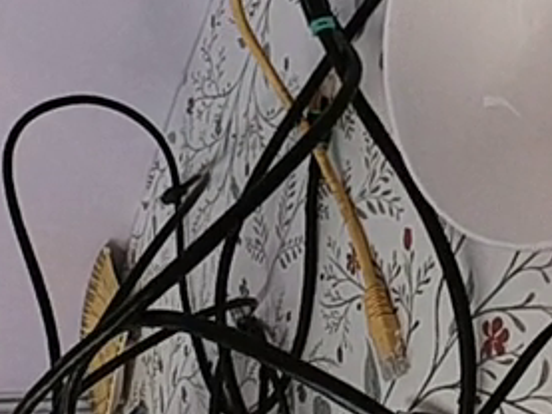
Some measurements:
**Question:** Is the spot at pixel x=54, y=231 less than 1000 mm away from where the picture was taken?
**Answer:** yes

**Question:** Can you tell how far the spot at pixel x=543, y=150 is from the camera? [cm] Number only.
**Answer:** 18.7

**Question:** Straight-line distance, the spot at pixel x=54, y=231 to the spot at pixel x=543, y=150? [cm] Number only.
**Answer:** 64.4

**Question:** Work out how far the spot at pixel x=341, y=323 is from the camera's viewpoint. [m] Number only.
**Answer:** 0.352

